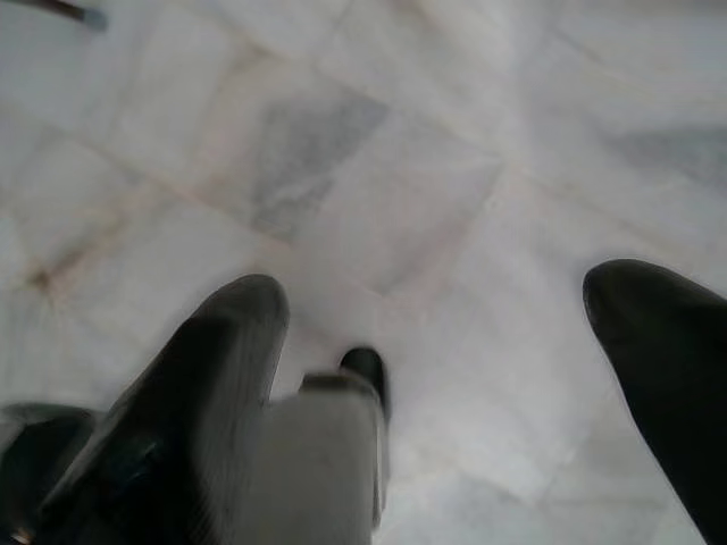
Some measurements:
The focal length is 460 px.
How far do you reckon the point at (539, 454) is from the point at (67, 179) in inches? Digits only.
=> 33.0
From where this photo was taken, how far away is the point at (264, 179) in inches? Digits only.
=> 26.3
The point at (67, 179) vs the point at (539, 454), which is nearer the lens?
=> point at (539, 454)
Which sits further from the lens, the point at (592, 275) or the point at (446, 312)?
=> point at (446, 312)
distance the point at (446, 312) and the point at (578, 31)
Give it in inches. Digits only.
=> 16.7
